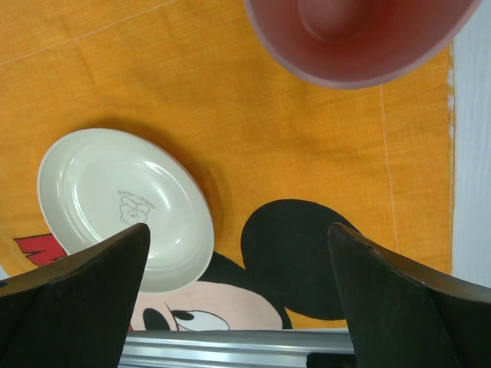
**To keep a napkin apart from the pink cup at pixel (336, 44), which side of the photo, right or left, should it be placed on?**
left

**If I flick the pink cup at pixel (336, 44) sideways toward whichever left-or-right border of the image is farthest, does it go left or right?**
left

